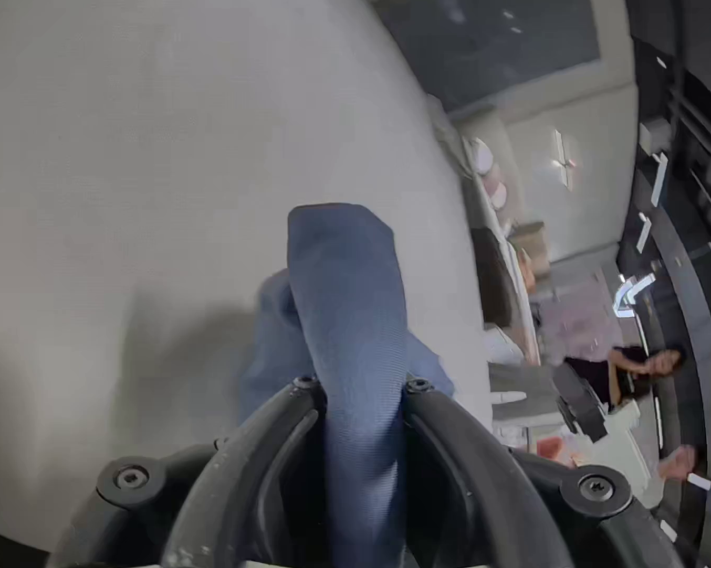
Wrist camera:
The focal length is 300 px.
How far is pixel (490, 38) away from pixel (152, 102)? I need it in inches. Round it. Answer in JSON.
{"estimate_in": 121}
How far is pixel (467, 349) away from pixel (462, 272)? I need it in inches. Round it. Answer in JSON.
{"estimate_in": 10}
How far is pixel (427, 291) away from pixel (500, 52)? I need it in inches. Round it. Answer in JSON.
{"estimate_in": 114}
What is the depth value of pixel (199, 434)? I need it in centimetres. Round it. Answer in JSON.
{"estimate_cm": 17}
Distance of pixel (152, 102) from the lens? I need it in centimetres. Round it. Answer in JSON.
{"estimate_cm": 17}
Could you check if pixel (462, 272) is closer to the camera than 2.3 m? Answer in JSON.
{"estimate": true}
